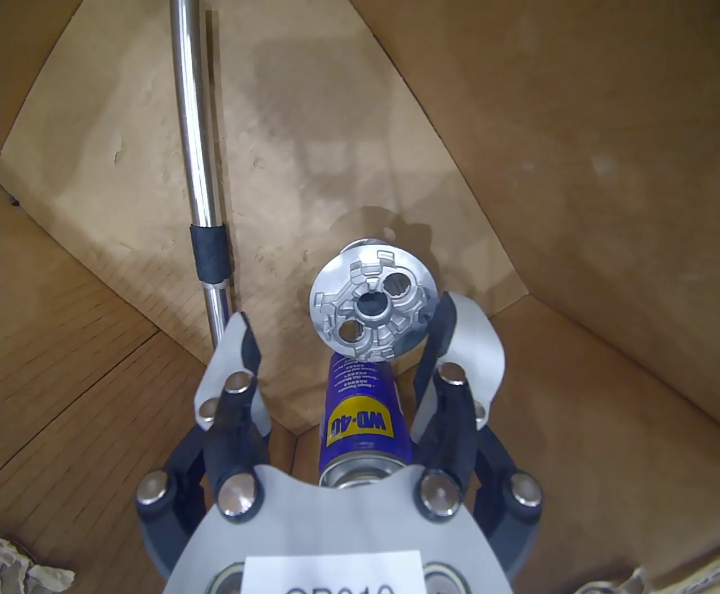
From the viewpoint of this shot, is the black-banded chrome rod @ (194, 140) under 30 cm away? True or false? -> true
How far is the spot at (256, 166) from me, looking through this camera? Give it in cm. A rough figure will do. Leave out the unit. -> 15
Looking at this photo, what's the depth of the spot at (484, 456)? Give it in cm. A rough figure will do. Leave out the unit. -> 7
What's the camera depth reading for the spot at (322, 107)? Give it in cm. A rough figure will do. Leave out the unit. -> 14
Depth of the spot at (442, 465) from the viewer? Give it in cm. A rough figure will do. Leave out the unit. -> 6
Looking at this photo, what's the depth of the spot at (177, 555)? Give it in cm. A rough figure will do. Leave out the unit. -> 6
In terms of distance from the camera, does the spot at (383, 40) exceed the spot at (84, 350)? True or false? -> false
In the actual world, the spot at (322, 107) is how far from the black-banded chrome rod @ (194, 140)? Give it in cm. A rough figure will do. Leave out the unit. -> 7
